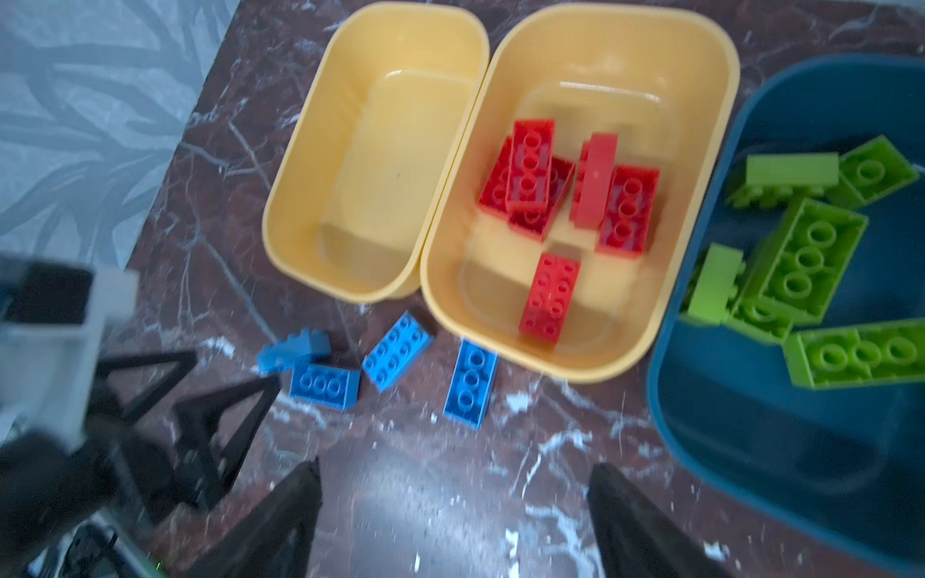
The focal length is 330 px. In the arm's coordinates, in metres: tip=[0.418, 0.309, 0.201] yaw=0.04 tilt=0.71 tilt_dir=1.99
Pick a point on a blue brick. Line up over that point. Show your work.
Blue brick: at (406, 340)
Going straight down, the gripper lands at: (517, 396)
Offset right in the image ≈ -0.093 m
Offset up in the image ≈ 0.046 m
Image right, in the arm's axes = (cos(yaw), sin(yaw)) = (cos(0.04), sin(0.04)) = (0.999, 0.040)
Image up, in the arm's axes = (-sin(yaw), cos(yaw)) = (-0.040, 0.999)
Move = offset right * image right + offset up * image up = -0.093 * (0.999, 0.040) + 0.046 * (-0.040, 0.999) = (-0.095, 0.042) m
New position = tip + move = (0.418, 0.309) + (-0.095, 0.042) = (0.323, 0.351) m
Distance to move = sqrt((-0.095)^2 + 0.042^2) = 0.104 m
Lined up before moving (within 0.02 m)? 0.104 >= 0.02, so no
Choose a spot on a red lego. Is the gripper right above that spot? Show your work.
Red lego: at (624, 229)
Going straight down, the gripper lands at: (517, 396)
Offset right in the image ≈ 0.090 m
Offset up in the image ≈ 0.121 m
Image right, in the arm's axes = (cos(yaw), sin(yaw)) = (cos(0.04), sin(0.04)) = (0.999, 0.040)
Image up, in the arm's axes = (-sin(yaw), cos(yaw)) = (-0.040, 0.999)
Move = offset right * image right + offset up * image up = 0.090 * (0.999, 0.040) + 0.121 * (-0.040, 0.999) = (0.085, 0.124) m
New position = tip + move = (0.418, 0.309) + (0.085, 0.124) = (0.503, 0.433) m
Distance to move = sqrt(0.085^2 + 0.124^2) = 0.150 m
Lined up (within 0.02 m)? 0.150 >= 0.02, so no
